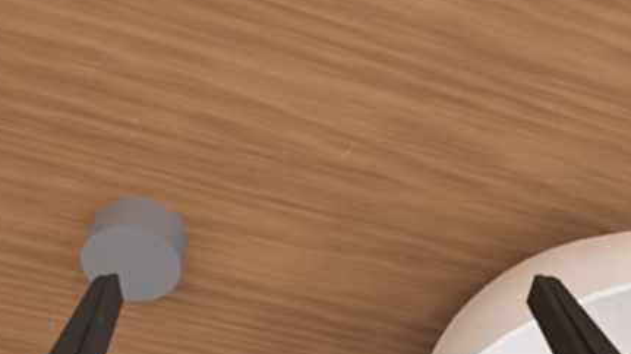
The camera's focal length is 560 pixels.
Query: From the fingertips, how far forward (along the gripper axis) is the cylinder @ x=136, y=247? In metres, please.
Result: 0.101 m
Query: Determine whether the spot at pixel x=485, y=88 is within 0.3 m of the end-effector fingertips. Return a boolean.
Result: true
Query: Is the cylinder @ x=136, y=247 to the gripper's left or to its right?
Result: left
